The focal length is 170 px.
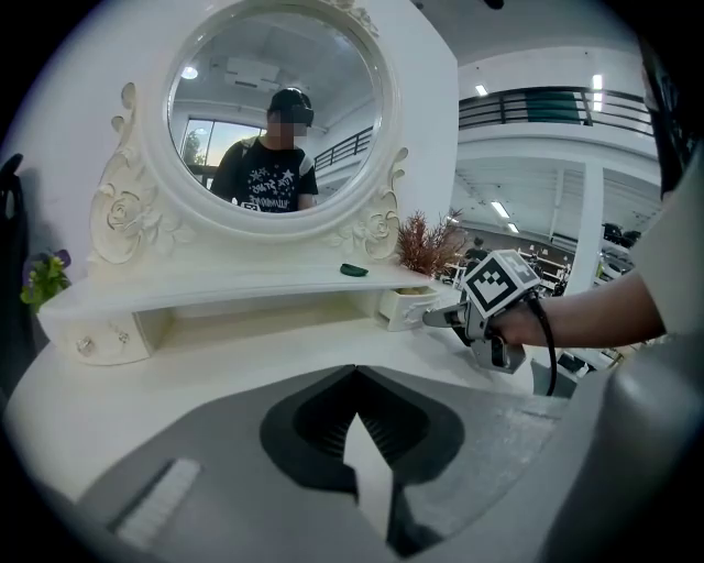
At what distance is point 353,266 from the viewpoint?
329mm

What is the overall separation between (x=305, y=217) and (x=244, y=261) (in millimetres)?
133

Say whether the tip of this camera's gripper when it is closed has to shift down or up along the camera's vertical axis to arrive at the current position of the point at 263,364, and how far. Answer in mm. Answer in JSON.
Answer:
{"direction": "down", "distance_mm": 53}

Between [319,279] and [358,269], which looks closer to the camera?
[319,279]

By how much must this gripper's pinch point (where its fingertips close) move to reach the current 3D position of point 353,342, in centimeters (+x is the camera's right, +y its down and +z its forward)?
(-0.8, 4.6, 15.5)

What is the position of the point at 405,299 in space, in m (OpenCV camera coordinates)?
(0.096, 0.032, 0.302)

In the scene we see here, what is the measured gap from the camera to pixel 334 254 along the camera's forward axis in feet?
1.191

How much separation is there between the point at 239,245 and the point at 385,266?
0.338m

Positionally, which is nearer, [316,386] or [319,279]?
[316,386]

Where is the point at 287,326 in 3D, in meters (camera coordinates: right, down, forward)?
(-0.116, 0.077, 0.276)

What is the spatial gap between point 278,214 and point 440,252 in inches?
16.05

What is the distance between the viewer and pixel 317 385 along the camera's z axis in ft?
0.252

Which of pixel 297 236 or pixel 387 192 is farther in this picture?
pixel 387 192

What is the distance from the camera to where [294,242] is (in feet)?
0.978

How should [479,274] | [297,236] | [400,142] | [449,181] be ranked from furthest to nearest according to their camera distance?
1. [449,181]
2. [400,142]
3. [297,236]
4. [479,274]

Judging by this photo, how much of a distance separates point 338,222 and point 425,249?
0.804 ft

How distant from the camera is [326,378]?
0.278 feet

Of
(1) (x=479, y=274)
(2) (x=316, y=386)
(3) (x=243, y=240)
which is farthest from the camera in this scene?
(3) (x=243, y=240)

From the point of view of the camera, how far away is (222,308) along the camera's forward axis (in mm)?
255

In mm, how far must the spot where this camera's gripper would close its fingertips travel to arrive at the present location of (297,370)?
128

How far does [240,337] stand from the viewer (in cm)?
22.1

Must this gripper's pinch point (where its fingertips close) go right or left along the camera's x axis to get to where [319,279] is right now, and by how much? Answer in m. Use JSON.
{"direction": "left", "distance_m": 0.062}

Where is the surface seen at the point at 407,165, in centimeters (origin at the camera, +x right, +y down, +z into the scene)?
(14.9, -32.6, 39.5)

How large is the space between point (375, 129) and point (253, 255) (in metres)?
0.413

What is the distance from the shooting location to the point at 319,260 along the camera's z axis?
345 mm

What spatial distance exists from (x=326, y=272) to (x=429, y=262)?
0.295 meters

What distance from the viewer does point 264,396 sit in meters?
0.063
